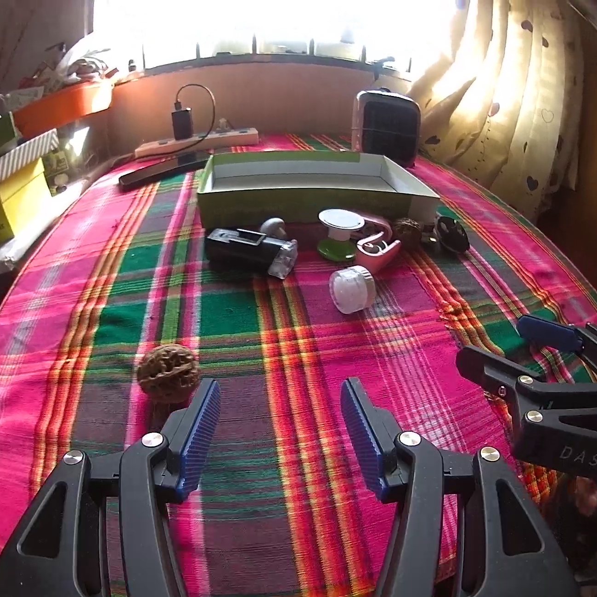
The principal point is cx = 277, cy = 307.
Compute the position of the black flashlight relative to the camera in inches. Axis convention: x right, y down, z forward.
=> (-0.8, -1.7, 7.6)
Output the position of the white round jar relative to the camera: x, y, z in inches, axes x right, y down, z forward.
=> (1.7, -0.5, 6.4)
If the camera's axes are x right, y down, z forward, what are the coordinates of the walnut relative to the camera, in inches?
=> (4.4, -2.8, 8.7)
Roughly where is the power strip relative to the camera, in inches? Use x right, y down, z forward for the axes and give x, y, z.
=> (-6.3, -13.1, 18.5)
